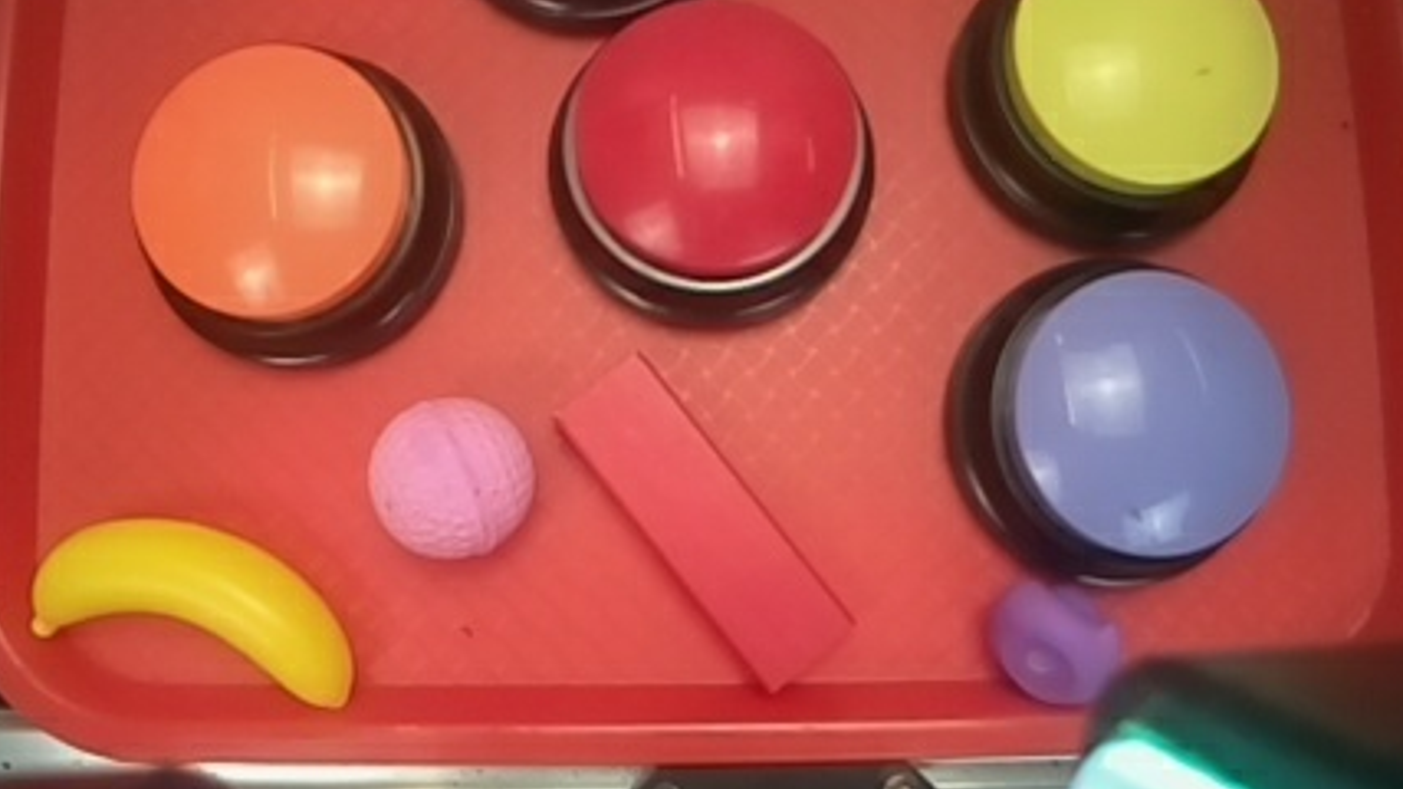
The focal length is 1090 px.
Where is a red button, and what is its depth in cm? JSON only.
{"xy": [714, 152], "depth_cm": 26.5}
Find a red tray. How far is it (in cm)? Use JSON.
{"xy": [57, 34], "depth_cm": 30.5}
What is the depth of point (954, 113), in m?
0.299
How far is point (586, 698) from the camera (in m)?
0.289
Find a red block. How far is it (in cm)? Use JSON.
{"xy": [701, 521], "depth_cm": 28.1}
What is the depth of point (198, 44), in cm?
30.6
